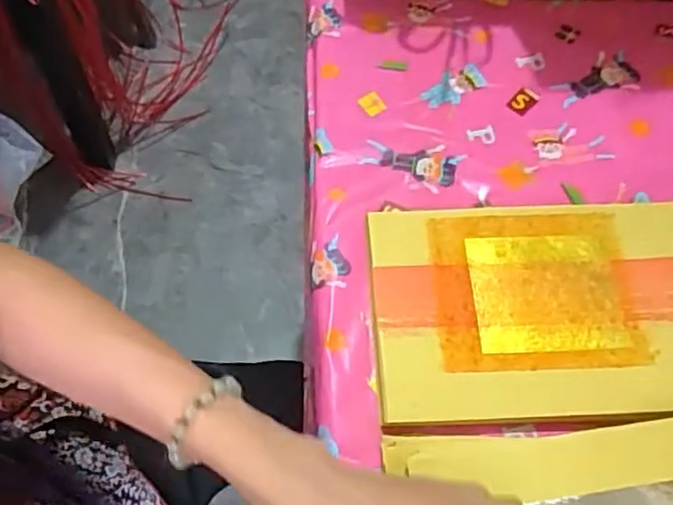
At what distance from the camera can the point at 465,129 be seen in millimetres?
557

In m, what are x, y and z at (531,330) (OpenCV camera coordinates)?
(0.134, 0.055, 0.459)

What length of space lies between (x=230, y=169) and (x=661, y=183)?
1012 millimetres

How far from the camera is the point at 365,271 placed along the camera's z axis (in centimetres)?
48.1

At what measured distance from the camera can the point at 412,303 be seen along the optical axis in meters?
0.462

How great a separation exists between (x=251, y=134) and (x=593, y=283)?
42.39 inches

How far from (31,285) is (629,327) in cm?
39.0

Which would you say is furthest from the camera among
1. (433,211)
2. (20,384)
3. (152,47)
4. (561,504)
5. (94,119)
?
(152,47)

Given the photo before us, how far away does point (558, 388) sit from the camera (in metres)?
0.439

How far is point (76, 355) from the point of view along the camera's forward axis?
1.078 feet

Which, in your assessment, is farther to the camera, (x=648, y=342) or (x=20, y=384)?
(x=20, y=384)

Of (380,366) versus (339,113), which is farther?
(339,113)

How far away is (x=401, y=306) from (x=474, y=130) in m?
0.180

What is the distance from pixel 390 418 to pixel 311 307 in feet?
0.352

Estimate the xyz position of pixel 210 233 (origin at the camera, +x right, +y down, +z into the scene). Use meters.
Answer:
(-0.268, -0.039, 1.362)

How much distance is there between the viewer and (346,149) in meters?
0.540

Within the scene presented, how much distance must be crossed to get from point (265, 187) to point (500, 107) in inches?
34.67

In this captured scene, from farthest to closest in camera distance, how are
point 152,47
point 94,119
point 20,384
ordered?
point 152,47 → point 94,119 → point 20,384

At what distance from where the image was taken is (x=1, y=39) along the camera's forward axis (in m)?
1.192

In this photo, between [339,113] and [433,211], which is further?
[339,113]

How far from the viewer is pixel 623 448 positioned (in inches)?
16.05

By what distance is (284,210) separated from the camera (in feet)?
4.494

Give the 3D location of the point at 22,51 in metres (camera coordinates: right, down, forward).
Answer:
(-0.590, -0.375, 1.210)
